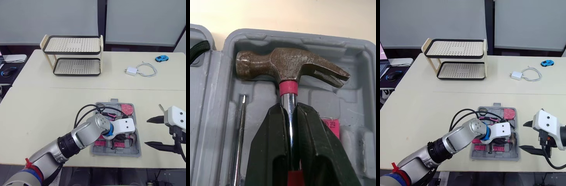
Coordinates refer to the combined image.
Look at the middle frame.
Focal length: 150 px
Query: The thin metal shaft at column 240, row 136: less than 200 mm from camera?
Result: Yes
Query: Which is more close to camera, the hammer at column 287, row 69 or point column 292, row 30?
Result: That's the hammer at column 287, row 69.
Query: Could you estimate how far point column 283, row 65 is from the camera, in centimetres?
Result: About 10.1 cm from the camera.
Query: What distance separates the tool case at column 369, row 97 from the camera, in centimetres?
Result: Depth: 11.6 cm.
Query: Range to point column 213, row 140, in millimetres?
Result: It's about 93 mm away.
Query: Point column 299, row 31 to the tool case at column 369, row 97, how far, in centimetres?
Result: It's about 8.0 cm.
